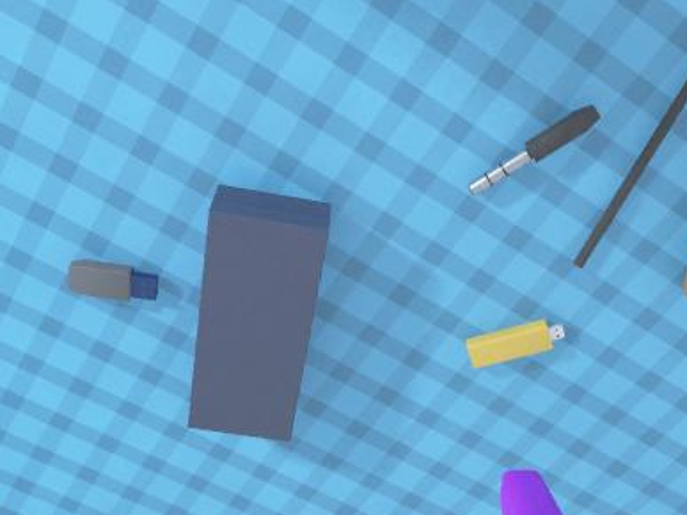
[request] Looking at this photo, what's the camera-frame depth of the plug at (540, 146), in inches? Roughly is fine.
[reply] 14 inches
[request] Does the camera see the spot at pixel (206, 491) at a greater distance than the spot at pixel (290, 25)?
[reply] yes
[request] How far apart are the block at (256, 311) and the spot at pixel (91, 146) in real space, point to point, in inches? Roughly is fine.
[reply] 4 inches
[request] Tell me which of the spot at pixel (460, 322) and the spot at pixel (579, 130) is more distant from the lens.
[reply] the spot at pixel (460, 322)
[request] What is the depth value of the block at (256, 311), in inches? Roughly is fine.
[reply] 14 inches
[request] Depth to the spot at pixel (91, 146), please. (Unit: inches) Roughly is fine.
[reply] 14 inches
